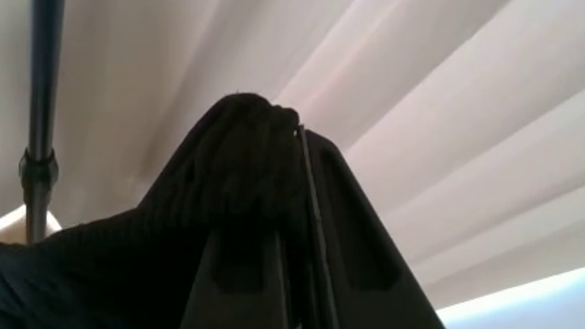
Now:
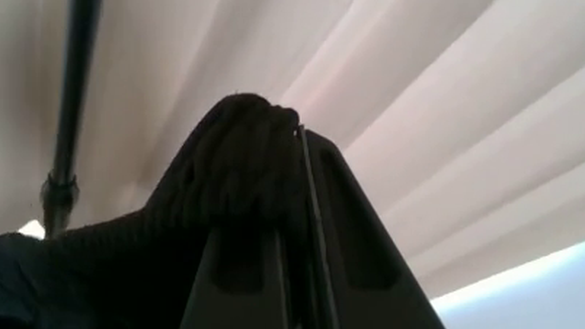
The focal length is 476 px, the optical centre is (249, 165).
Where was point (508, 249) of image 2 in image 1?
[514, 267]
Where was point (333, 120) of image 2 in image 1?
[336, 118]
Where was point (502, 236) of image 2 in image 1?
[509, 253]
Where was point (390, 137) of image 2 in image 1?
[395, 141]
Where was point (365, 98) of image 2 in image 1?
[370, 98]
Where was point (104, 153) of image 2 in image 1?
[104, 137]
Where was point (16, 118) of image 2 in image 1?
[19, 96]
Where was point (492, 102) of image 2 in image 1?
[502, 111]
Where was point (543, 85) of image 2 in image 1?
[557, 96]
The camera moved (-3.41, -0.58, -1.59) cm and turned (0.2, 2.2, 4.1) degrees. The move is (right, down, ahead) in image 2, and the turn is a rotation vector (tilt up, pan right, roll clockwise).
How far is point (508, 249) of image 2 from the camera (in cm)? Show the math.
In image 1: (514, 267)
Lens distortion: small
With the camera's turn undone = (514, 267) rotated by (-0.2, -2.2, -4.1) degrees = (497, 248)
Parallax in x = 497 − 508 = -11 px
Pixels from centre = 497 − 249 = 248 px
Depth = (focal length × move right − pixels from centre × move ahead) / parallax = (476 × (-3.41) − 248 × (-1.59)) / (-11) = (-1623.16 − (-394.32)) / (-11) = -1228.84 / (-11) = 111.7 cm
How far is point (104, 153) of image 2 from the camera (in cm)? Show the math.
In image 1: (104, 137)
Lens distortion: small
With the camera's turn undone = (104, 137) rotated by (-0.2, -2.2, -4.1) degrees = (82, 150)
Parallax in x = 82 − 104 = -22 px
Pixels from centre = 82 − 249 = -167 px
Depth = (focal length × move right − pixels from centre × move ahead) / parallax = (476 × (-3.41) − (-167) × (-1.59)) / (-22) = (-1623.16 − 265.53) / (-22) = -1888.69 / (-22) = 85.8 cm
